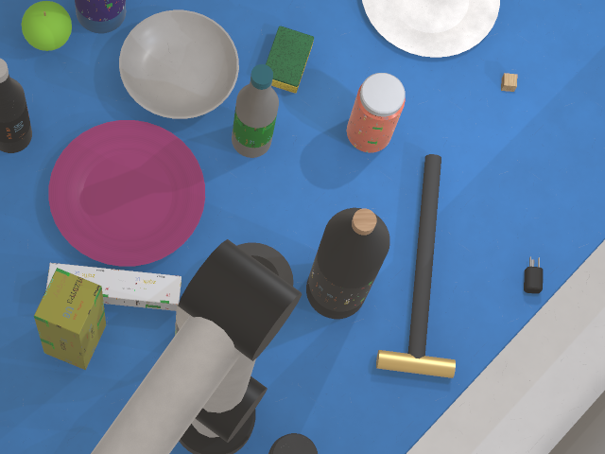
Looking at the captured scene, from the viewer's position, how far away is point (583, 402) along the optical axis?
9.176ft

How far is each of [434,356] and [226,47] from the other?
557 mm

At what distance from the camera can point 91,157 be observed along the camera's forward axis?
7.152ft

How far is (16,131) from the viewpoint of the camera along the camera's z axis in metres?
2.113

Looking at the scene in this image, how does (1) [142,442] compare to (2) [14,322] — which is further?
(2) [14,322]

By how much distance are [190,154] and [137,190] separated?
3.70 inches

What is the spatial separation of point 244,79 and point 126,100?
181 mm

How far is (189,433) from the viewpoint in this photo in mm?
2036

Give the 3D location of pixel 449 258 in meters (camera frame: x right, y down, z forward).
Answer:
(0.217, 0.047, 2.191)

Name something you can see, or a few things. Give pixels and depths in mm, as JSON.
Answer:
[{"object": "sponge", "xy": [289, 58], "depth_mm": 2238}, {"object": "block", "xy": [509, 82], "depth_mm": 2271}]

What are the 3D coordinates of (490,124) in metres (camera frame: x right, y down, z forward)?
(0.286, -0.157, 2.268)

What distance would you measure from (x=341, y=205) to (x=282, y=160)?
112 mm

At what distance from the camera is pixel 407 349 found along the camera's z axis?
2.140m

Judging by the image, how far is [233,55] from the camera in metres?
2.228

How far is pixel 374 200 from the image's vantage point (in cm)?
221.0

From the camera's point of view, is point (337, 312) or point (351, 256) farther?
point (337, 312)

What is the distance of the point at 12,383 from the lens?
6.792 ft

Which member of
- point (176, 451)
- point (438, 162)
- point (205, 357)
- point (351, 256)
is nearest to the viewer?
point (205, 357)
